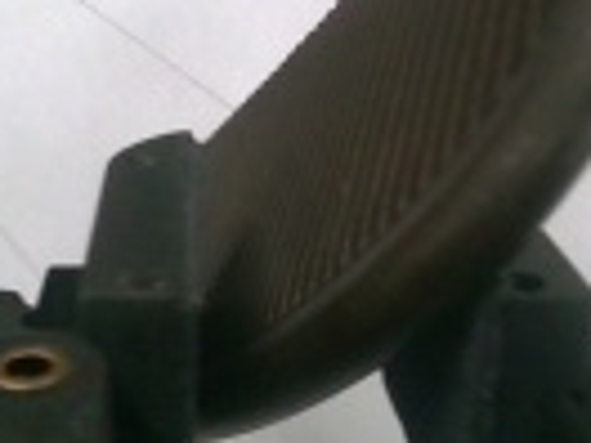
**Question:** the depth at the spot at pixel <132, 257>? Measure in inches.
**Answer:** Approx. 3.2in

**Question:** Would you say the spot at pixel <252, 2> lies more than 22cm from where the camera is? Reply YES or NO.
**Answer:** YES

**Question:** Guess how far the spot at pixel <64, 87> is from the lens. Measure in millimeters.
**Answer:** Approx. 403mm

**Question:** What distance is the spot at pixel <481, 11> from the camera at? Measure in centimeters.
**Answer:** Approx. 8.0cm

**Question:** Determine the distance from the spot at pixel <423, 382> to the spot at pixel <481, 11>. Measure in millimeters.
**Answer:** Approx. 34mm

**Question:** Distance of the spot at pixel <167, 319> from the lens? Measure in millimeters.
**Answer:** Approx. 75mm

